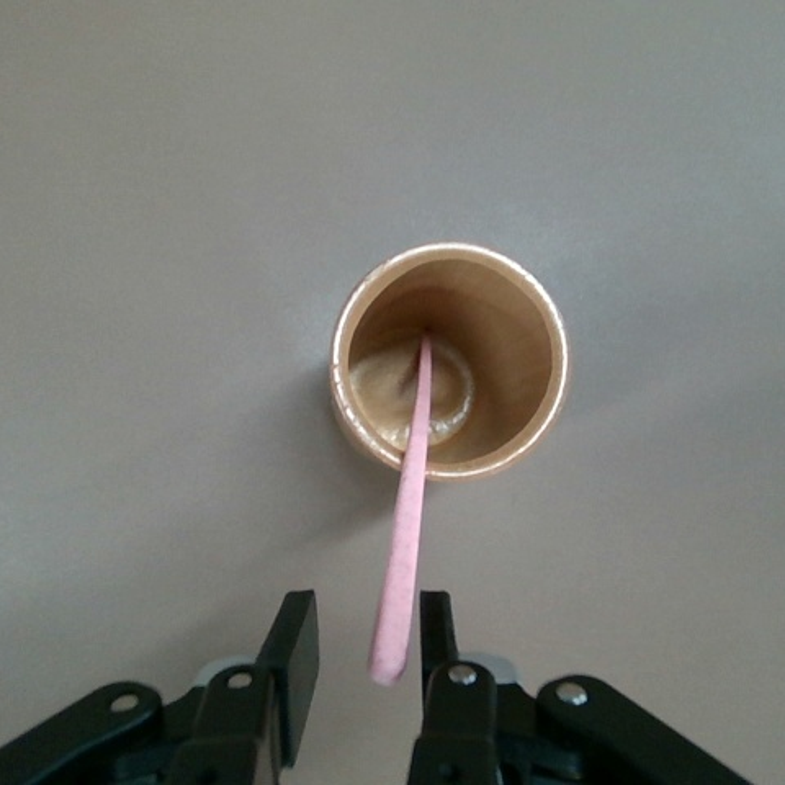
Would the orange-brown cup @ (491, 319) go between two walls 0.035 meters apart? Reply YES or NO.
NO
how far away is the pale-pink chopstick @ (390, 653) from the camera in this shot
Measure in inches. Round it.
Roughly 5 inches
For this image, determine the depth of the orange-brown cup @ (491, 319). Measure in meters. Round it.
Roughly 0.26 meters
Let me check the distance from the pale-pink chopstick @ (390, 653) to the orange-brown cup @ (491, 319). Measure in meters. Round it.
Roughly 0.16 meters
